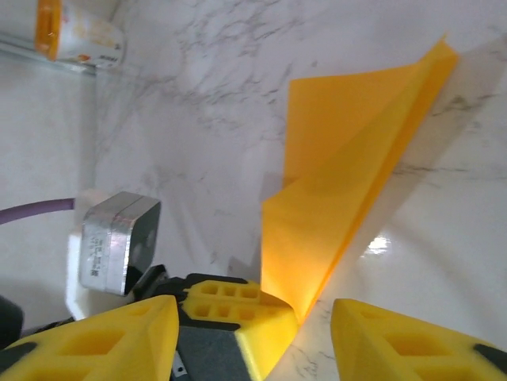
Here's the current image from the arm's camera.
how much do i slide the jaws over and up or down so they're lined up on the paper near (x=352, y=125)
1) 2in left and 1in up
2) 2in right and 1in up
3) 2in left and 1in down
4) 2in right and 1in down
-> 2)
